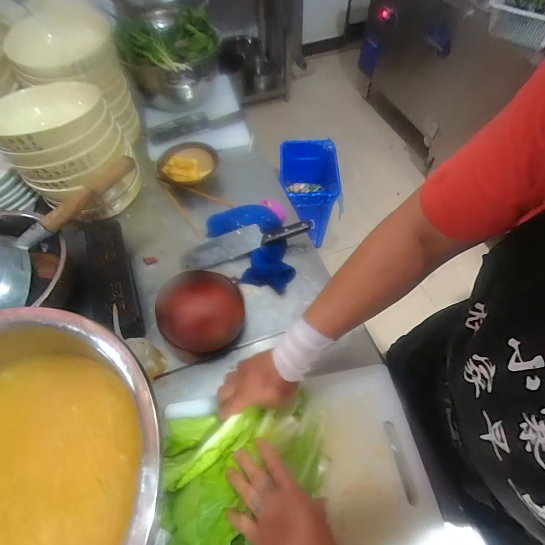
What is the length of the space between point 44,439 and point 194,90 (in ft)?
3.207

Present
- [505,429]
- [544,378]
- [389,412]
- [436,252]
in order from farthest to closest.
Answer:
[389,412]
[436,252]
[505,429]
[544,378]

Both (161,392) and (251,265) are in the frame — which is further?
(251,265)

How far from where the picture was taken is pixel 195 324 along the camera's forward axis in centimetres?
62.5

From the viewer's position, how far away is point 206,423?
49.9 centimetres

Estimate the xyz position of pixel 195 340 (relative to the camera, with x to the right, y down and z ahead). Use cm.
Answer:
(-15.3, 13.6, 62.0)

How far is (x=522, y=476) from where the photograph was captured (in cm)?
25.7

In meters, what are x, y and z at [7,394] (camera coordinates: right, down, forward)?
(-0.388, 0.179, 0.459)

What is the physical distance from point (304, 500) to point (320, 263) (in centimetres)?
43.4

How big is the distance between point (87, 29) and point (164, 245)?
2.373ft

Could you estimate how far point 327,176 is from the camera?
1.515 meters

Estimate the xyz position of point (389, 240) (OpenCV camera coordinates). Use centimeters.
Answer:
(13.9, -3.7, 36.9)

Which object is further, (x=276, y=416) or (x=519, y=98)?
(x=276, y=416)

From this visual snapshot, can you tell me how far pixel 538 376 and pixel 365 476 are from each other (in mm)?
340

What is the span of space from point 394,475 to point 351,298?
304 millimetres

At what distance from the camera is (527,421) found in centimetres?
24.2

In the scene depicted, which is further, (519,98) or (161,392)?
(161,392)

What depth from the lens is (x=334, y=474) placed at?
48.2cm

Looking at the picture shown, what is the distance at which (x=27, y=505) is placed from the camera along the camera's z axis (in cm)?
39.1

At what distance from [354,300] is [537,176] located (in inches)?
8.44

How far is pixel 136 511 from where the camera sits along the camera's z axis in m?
0.324

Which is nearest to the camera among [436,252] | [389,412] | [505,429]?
[505,429]

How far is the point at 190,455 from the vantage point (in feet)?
1.501
